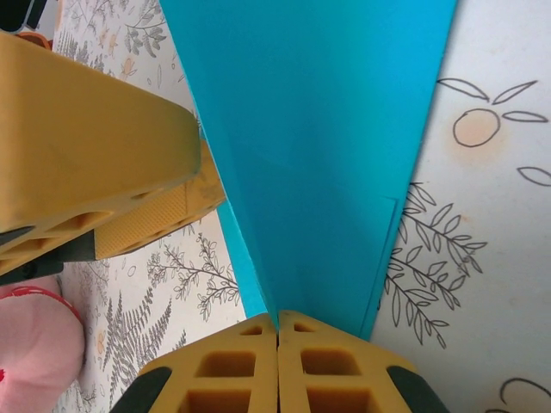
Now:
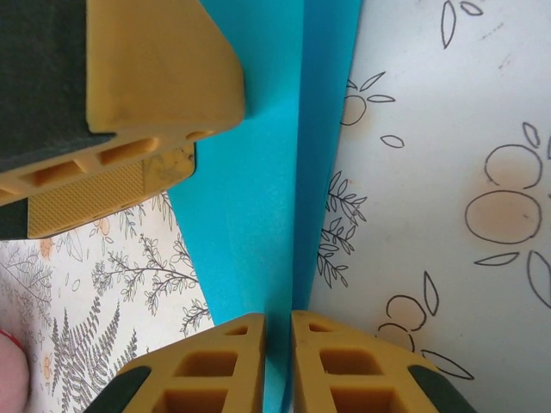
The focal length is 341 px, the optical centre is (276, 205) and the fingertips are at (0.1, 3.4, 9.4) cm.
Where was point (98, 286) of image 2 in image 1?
[152, 278]
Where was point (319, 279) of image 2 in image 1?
[406, 330]
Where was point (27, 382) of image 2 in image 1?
[83, 352]
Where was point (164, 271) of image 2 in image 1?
[221, 278]
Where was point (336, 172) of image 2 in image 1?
[445, 204]
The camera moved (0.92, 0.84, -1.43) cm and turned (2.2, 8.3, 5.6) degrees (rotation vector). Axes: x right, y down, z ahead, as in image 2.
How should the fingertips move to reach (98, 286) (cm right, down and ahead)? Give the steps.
Same point in image 1: (152, 278)
Lens distortion: small
Without the rotation = (152, 278) rotated by (-2.2, -8.3, -5.6) degrees = (100, 312)
Parallax in y = 312 - 286 = 26 px
Pixels from centre = 312 - 205 = 107 px
Depth = (focal length * move down - pixels from centre * move ahead) / parallax = (341 * 0.84 - 107 * (-1.43)) / 26 = (286.44 - (-153.01)) / 26 = 439.45 / 26 = 16.9 cm
Right of the camera = (x - centre x) * depth / focal length = (98 - 276) * 16.9 / 341 = -8.8 cm
Down from the camera = (y - centre y) * depth / focal length = (286 - 205) * 16.9 / 341 = 4.0 cm
Offset = (right, down, depth) - fingertips = (-8.8, 4.0, 16.9) - (0.1, 3.4, 9.4) = (-8.9, 0.6, 7.5) cm
Is that point where the fingertips would close? no
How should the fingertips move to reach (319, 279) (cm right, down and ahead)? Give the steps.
Same point in image 1: (406, 330)
Lens distortion: small
Without the rotation = (406, 330) rotated by (-2.2, -8.3, -5.6) degrees = (365, 328)
Parallax in y = 328 - 279 = 49 px
Pixels from centre = 328 - 205 = 123 px
Depth = (focal length * move down - pixels from centre * move ahead) / parallax = (341 * 0.84 - 123 * (-1.43)) / 49 = (286.44 - (-175.89)) / 49 = 462.33 / 49 = 9.4 cm
Right of the camera = (x - centre x) * depth / focal length = (319 - 276) * 9.4 / 341 = 1.2 cm
Down from the camera = (y - centre y) * depth / focal length = (279 - 205) * 9.4 / 341 = 2.0 cm
Offset = (right, down, depth) - fingertips = (1.2, 2.0, 9.4) - (0.1, 3.4, 9.4) = (1.1, -1.4, 0.0) cm
Is that point where the fingertips would close? maybe
